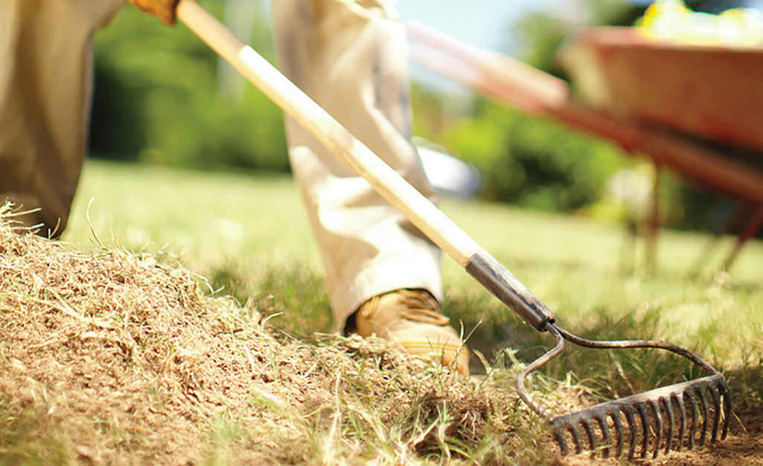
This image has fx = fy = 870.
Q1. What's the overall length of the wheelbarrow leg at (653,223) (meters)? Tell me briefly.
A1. 0.37 metres.

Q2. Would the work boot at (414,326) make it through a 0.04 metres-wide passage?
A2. Nope.

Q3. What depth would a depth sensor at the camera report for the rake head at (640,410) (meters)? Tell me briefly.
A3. Somewhere near 1.26 metres.

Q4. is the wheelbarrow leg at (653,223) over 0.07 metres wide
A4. Nope.

